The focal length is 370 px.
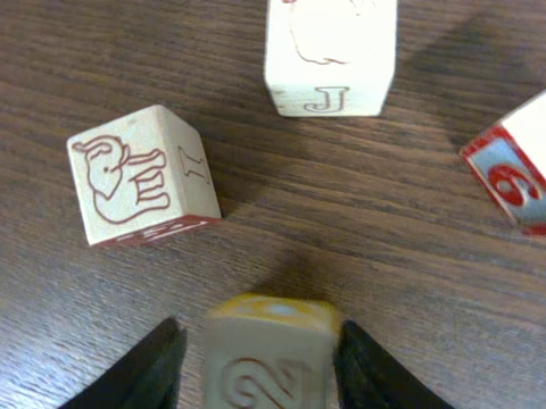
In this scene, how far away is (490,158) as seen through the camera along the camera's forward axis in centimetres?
9.7

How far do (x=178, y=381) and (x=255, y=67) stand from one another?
99 mm

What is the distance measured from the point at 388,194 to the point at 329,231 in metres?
0.021

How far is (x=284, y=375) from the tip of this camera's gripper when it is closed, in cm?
1.5

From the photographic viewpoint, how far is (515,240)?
10.9 centimetres

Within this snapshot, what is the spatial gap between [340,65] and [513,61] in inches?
2.37

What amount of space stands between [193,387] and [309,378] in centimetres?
5.6

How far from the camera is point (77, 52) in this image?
137 millimetres

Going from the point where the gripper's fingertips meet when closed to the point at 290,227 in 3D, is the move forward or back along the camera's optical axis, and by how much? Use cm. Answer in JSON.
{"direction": "forward", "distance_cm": 2.4}

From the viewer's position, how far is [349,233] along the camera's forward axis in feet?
0.380

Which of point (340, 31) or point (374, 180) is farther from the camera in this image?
point (374, 180)

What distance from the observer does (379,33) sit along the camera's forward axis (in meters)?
0.089

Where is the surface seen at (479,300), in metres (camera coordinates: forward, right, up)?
(0.109, 0.060, -0.028)

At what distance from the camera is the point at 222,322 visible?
0.084 metres

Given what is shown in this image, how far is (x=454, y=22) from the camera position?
11.7 centimetres

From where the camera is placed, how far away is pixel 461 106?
0.114 meters

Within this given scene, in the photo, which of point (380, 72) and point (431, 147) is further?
point (431, 147)

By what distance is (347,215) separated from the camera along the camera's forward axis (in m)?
0.117

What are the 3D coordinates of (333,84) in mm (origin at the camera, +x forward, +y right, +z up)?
(97, 16, 31)

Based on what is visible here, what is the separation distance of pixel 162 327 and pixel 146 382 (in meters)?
0.019

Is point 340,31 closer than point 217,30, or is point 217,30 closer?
point 340,31

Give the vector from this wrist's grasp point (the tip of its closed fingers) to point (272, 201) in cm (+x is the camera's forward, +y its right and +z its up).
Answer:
(2.6, 0.4, 3.5)

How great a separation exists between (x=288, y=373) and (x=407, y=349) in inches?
1.85

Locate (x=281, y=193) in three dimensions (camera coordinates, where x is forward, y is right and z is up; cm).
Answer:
(12.0, 0.3, 0.4)

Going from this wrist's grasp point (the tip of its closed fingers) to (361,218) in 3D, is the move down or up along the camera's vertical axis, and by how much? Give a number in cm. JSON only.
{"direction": "up", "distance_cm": 3.0}
